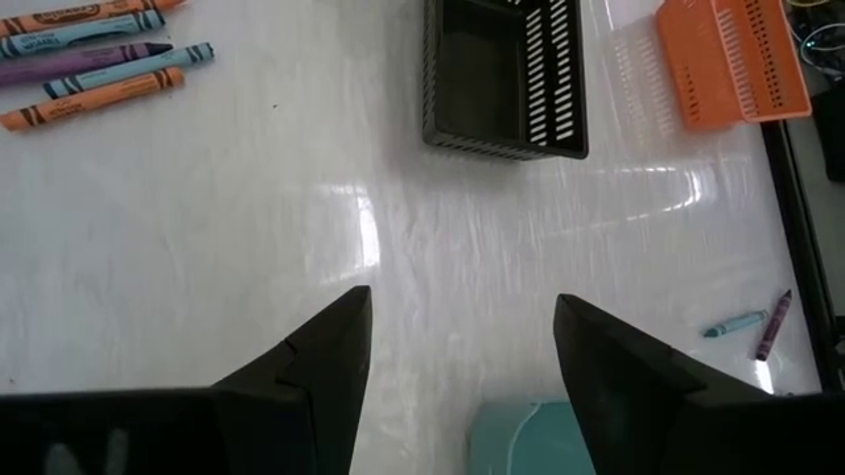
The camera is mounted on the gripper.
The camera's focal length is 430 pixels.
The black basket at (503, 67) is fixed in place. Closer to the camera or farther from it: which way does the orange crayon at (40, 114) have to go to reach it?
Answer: farther
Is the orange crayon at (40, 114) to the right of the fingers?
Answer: no
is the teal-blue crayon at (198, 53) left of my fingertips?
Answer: yes
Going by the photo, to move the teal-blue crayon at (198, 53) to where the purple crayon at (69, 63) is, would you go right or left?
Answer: left
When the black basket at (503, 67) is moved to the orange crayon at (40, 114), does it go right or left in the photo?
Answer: left
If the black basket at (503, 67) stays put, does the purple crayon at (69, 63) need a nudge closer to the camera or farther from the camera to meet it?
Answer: farther
